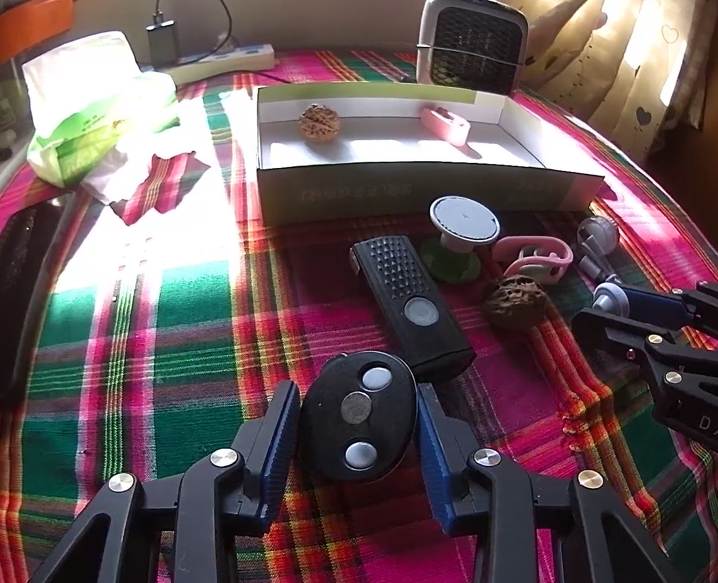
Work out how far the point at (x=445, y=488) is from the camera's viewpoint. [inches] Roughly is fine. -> 3 in
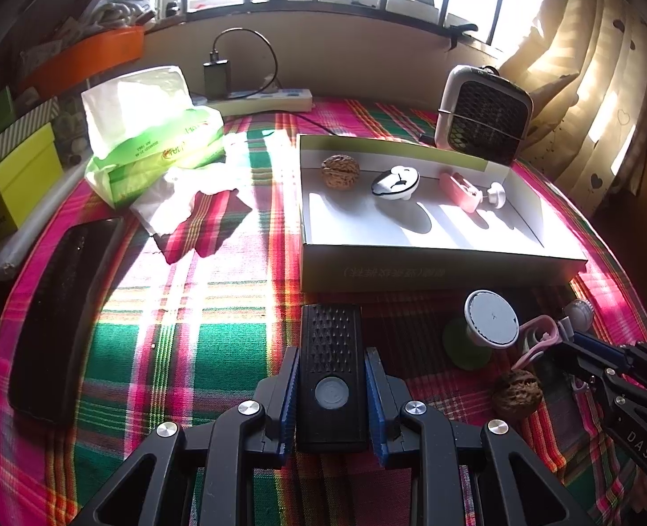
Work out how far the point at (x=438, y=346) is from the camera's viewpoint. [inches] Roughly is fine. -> 5 in
